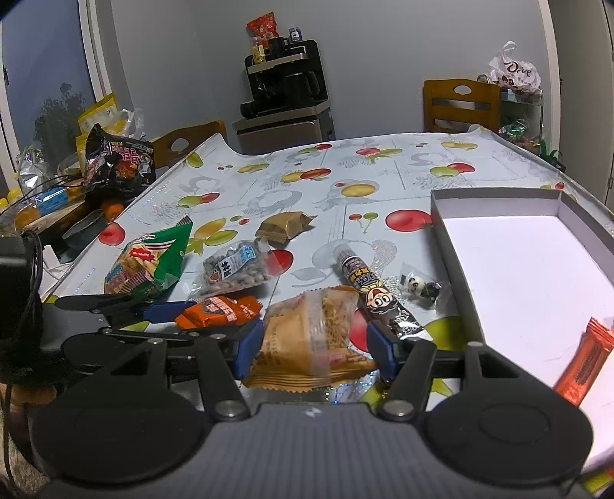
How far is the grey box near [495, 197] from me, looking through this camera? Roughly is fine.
29 cm.
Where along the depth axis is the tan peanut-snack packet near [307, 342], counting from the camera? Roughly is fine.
12 cm.
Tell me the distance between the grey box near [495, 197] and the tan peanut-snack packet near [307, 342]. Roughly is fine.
30 cm.
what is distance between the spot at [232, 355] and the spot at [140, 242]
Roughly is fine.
27 cm.
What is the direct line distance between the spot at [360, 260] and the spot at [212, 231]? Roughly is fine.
27 cm.
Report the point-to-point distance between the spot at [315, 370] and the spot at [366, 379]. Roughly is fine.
8 cm.
